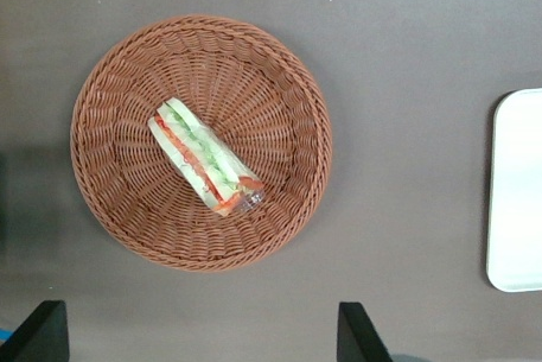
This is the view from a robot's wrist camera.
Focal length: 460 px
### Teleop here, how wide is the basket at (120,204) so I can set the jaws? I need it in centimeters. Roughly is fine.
Looks like 29 centimeters.

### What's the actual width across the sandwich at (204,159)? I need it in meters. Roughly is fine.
Probably around 0.05 meters.

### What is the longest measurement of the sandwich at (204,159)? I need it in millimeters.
It's 165 millimeters long.

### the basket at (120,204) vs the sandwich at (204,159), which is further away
The basket is further.

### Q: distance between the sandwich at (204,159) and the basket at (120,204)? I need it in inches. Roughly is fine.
I'd say 6 inches.

